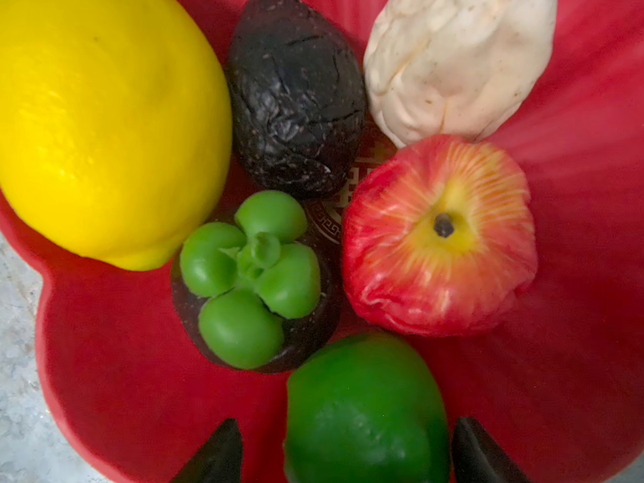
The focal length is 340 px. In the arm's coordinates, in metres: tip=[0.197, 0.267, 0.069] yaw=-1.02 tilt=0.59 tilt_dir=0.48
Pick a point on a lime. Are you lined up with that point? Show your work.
Lime: at (364, 443)
Spot straight below the gripper: (343, 438)
Offset right in the picture: about 0.005 m
Offset up in the picture: about 0.004 m
Picture right, in the arm's axes = (cos(yaw), sin(yaw)) = (cos(-1.02), sin(-1.02)) = (0.523, -0.852)
Picture up, in the arm's axes = (-sin(yaw), cos(yaw)) = (0.852, 0.523)
Move = offset right * picture right + offset up * picture up = 0.005 * (0.523, -0.852) + 0.004 * (0.852, 0.523) = (0.006, -0.002) m
New position = tip + move = (0.197, 0.267) + (0.006, -0.002) = (0.203, 0.265) m
Length of the move = sqrt(0.006^2 + (-0.002)^2) = 0.006 m
Lined up (within 0.02 m)? 0.006 < 0.02, so yes
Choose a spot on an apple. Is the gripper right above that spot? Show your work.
Apple: at (437, 238)
Spot straight below the gripper: (343, 438)
Offset right in the picture: about 0.027 m
Offset up in the picture: about 0.053 m
Picture right, in the arm's axes = (cos(yaw), sin(yaw)) = (cos(-1.02), sin(-1.02)) = (0.523, -0.852)
Picture up, in the arm's axes = (-sin(yaw), cos(yaw)) = (0.852, 0.523)
Move = offset right * picture right + offset up * picture up = 0.027 * (0.523, -0.852) + 0.053 * (0.852, 0.523) = (0.059, 0.005) m
New position = tip + move = (0.197, 0.267) + (0.059, 0.005) = (0.256, 0.272) m
Length of the move = sqrt(0.059^2 + 0.005^2) = 0.059 m
Lined up (within 0.02 m)? 0.059 >= 0.02, so no
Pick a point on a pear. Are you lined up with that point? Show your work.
Pear: at (455, 45)
Spot straight below the gripper: (343, 438)
Offset right in the picture: about 0.031 m
Offset up in the picture: about 0.103 m
Picture right, in the arm's axes = (cos(yaw), sin(yaw)) = (cos(-1.02), sin(-1.02)) = (0.523, -0.852)
Picture up, in the arm's axes = (-sin(yaw), cos(yaw)) = (0.852, 0.523)
Move = offset right * picture right + offset up * picture up = 0.031 * (0.523, -0.852) + 0.103 * (0.852, 0.523) = (0.104, 0.027) m
New position = tip + move = (0.197, 0.267) + (0.104, 0.027) = (0.301, 0.294) m
Length of the move = sqrt(0.104^2 + 0.027^2) = 0.107 m
Lined up (within 0.02 m)? 0.107 >= 0.02, so no
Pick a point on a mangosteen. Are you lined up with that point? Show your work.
Mangosteen: at (254, 286)
Spot straight below the gripper: (343, 438)
Offset right in the picture: about -0.027 m
Offset up in the picture: about 0.039 m
Picture right, in the arm's axes = (cos(yaw), sin(yaw)) = (cos(-1.02), sin(-1.02)) = (0.523, -0.852)
Picture up, in the arm's axes = (-sin(yaw), cos(yaw)) = (0.852, 0.523)
Move = offset right * picture right + offset up * picture up = -0.027 * (0.523, -0.852) + 0.039 * (0.852, 0.523) = (0.019, 0.043) m
New position = tip + move = (0.197, 0.267) + (0.019, 0.043) = (0.216, 0.310) m
Length of the move = sqrt(0.019^2 + 0.043^2) = 0.047 m
Lined up (within 0.02 m)? 0.047 >= 0.02, so no
